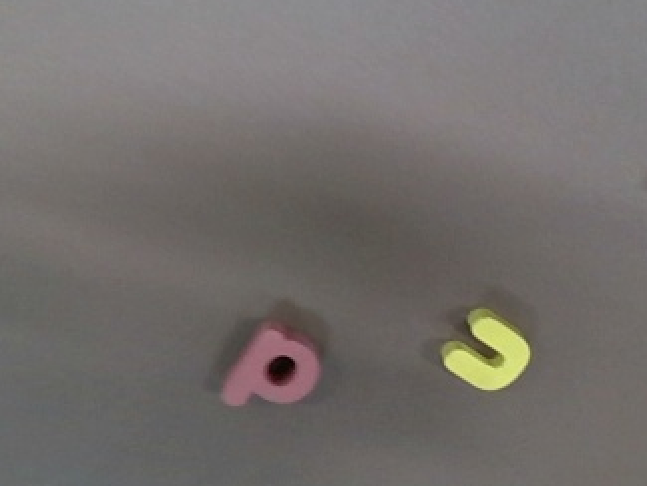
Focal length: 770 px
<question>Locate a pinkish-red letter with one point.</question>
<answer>[267, 361]</answer>
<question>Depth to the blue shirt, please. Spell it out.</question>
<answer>no blue shirt in view</answer>
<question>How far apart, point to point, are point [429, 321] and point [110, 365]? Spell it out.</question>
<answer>eleven centimetres</answer>
